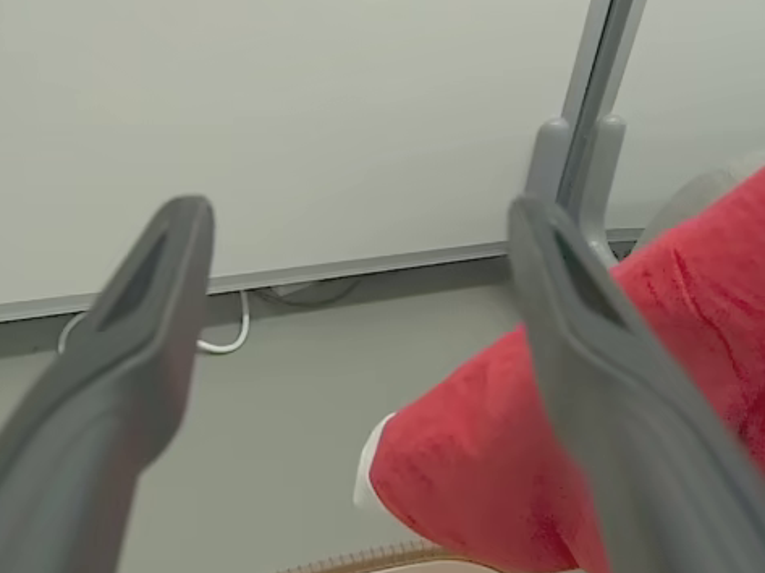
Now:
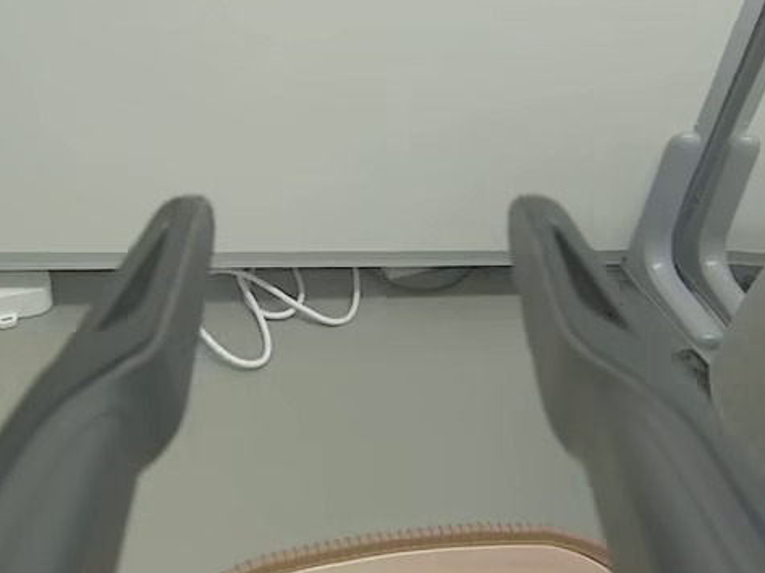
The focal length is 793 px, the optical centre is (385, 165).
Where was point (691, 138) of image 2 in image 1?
[559, 125]
